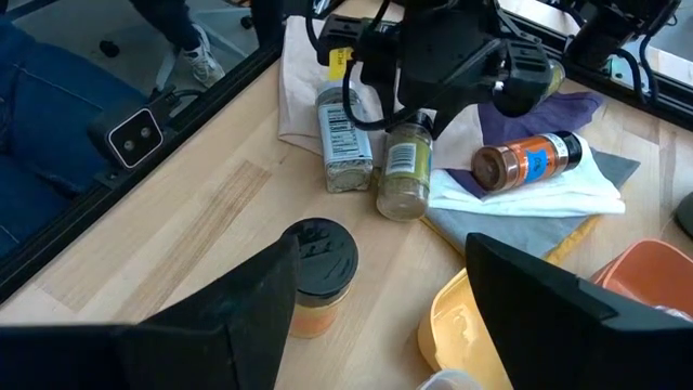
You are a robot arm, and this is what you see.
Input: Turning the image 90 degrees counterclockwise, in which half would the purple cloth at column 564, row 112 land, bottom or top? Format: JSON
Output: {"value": "top"}
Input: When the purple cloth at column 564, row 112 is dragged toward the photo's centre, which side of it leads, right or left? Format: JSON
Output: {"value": "left"}
